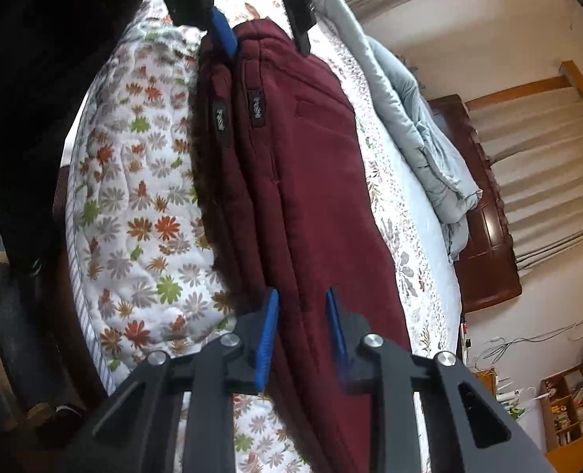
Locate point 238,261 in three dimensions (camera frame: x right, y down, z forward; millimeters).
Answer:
(-33, 16, 147)

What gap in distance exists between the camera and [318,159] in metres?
0.221

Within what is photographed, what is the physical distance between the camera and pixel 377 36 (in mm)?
1324

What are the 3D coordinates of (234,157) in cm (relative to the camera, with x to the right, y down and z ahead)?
(-4.0, -5.4, 15.8)

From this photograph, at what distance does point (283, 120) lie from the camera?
7.18 inches

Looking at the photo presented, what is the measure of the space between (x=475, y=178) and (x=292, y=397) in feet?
6.883

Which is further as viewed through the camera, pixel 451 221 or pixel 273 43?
pixel 451 221

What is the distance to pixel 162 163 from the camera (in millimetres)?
135

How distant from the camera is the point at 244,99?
160 mm

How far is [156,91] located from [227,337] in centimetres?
17.7

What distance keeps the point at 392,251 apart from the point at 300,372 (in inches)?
12.91

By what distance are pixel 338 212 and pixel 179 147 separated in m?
0.147

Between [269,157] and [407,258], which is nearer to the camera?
[269,157]

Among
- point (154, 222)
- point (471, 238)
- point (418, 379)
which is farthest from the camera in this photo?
point (471, 238)

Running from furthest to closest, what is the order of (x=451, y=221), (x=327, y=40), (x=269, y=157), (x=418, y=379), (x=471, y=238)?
(x=471, y=238) → (x=451, y=221) → (x=327, y=40) → (x=269, y=157) → (x=418, y=379)

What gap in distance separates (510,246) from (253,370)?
85.29 inches

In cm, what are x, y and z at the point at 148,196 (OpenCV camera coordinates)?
(-8.5, -2.4, 12.5)

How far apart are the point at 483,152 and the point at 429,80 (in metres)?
0.857

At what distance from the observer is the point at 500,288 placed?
1.383 m

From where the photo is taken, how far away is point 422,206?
0.972 metres

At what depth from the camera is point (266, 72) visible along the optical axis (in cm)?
17.9

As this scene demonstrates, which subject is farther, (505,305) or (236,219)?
(505,305)

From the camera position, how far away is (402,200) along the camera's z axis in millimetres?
689
